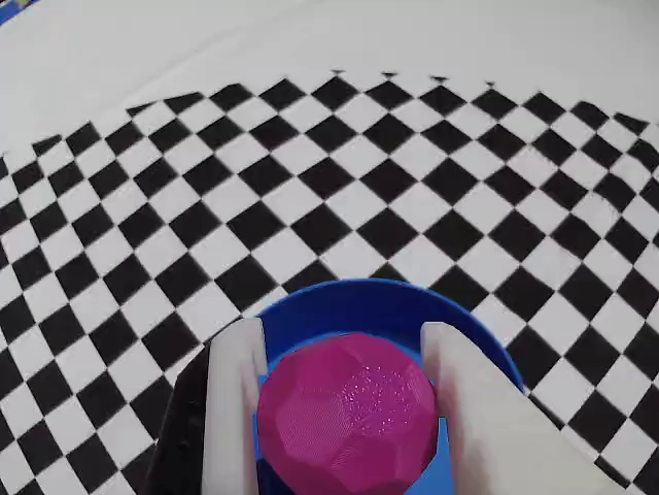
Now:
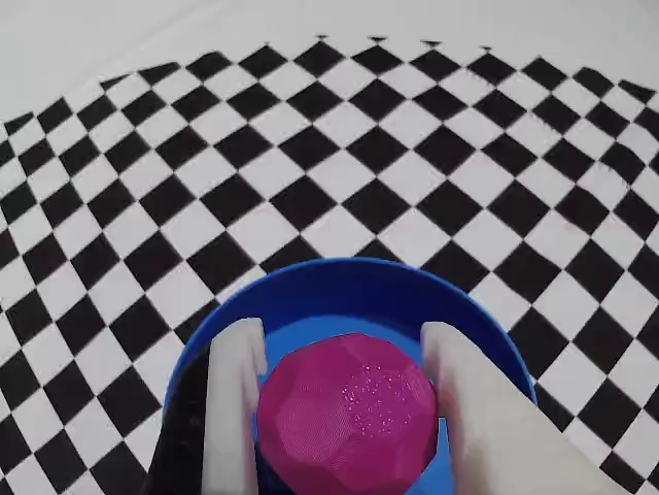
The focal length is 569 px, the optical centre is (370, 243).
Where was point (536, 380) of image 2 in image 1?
[530, 390]
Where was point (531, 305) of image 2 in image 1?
[527, 323]
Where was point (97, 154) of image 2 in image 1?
[126, 178]
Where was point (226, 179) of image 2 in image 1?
[250, 206]
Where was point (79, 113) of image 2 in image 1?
[107, 138]
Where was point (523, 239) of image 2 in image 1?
[520, 264]
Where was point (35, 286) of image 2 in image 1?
[68, 301]
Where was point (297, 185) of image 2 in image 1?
[315, 212]
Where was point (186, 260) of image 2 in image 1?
[214, 280]
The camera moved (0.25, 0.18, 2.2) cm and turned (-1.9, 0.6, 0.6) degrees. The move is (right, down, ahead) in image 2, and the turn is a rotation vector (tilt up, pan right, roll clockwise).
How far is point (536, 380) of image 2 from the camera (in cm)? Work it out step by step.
Same point in image 1: (530, 390)
Lens distortion: too large to triangulate
Estimated depth ≈ 18.2 cm
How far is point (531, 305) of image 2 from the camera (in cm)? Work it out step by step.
Same point in image 1: (527, 323)
Lens distortion: too large to triangulate
Estimated depth ≈ 19.6 cm
